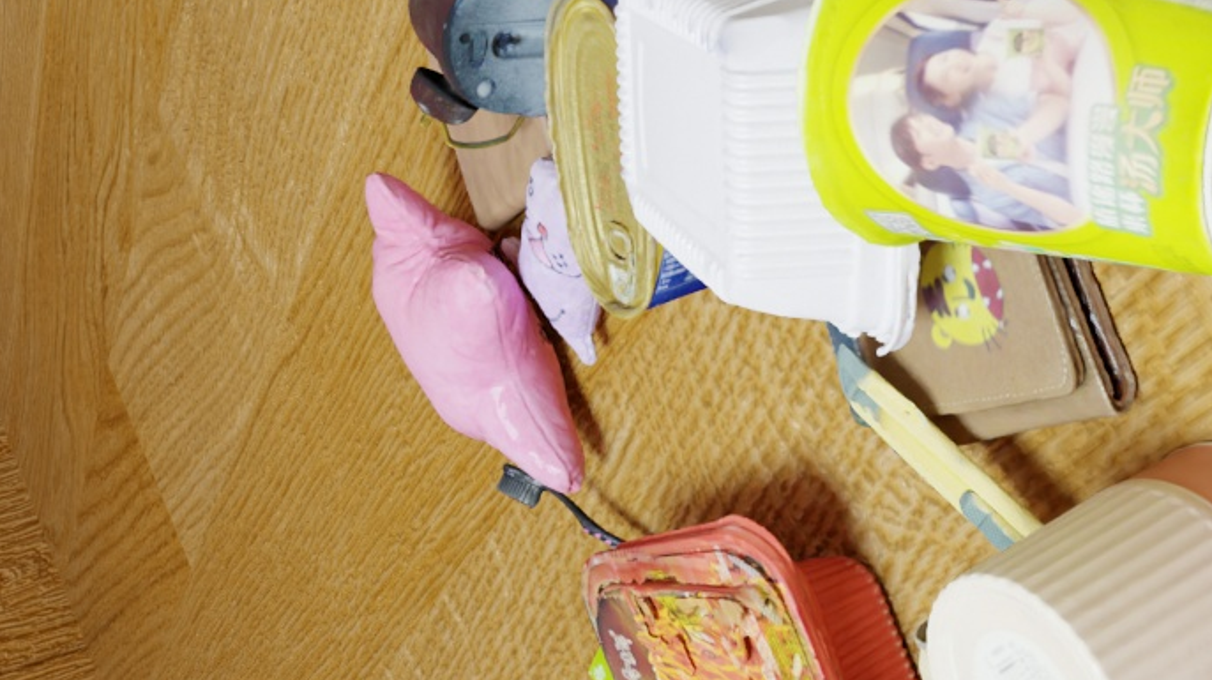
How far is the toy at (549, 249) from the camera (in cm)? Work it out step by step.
Endpoints: (530, 169), (591, 366)
True span ≈ 10.1 cm
Apparent span = √((591 − 530)² + (366 − 169)²) = 206 px
Focal length ≈ 1620 px
Depth = focal length × true span / apparent span = 1620 × 10.1 / 206 = 79.4 cm
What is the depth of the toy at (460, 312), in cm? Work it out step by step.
Endpoints: (386, 175), (549, 488)
True span ≈ 18.7 cm
Apparent span = √((549 − 386)² + (488 − 175)²) = 353 px
Depth = focal length × true span / apparent span = 1620 × 18.7 / 353 = 85.8 cm
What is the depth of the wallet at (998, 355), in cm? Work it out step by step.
Endpoints: (861, 355), (1130, 355)
True span ≈ 9.5 cm
Apparent span = 1130 − 861 = 269 px
Depth = focal length × true span / apparent span = 1620 × 9.5 / 269 = 57.2 cm
